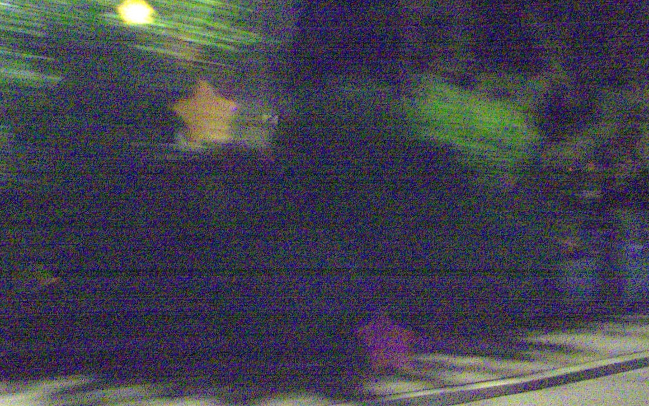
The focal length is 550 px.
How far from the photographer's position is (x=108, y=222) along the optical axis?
5214 millimetres

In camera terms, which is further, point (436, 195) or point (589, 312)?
point (589, 312)

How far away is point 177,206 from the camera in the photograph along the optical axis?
557 cm

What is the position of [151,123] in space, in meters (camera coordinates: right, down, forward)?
(-1.62, -0.71, 5.15)

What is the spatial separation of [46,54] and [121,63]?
682 mm

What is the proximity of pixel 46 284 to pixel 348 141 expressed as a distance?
3.59 m

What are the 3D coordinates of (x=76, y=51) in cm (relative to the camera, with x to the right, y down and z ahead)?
(-217, -128, 483)

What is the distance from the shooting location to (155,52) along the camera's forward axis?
4.62m

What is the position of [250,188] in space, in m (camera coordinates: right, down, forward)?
(-0.80, -0.15, 5.98)

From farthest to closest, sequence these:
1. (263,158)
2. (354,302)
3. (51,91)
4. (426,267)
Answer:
(426,267) → (354,302) → (263,158) → (51,91)

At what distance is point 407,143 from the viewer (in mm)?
6963

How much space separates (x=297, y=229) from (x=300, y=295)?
0.76 meters

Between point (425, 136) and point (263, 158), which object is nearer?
point (263, 158)

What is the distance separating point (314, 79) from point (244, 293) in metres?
2.75

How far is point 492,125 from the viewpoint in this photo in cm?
749

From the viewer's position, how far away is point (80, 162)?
16.5 feet

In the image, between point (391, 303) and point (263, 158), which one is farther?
point (391, 303)

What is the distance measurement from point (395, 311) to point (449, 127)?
2454 millimetres

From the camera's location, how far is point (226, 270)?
19.1 feet

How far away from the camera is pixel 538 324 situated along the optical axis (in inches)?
286

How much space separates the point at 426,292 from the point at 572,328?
1.92m

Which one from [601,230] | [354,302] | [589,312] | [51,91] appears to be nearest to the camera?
[51,91]

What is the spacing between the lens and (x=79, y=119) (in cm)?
482
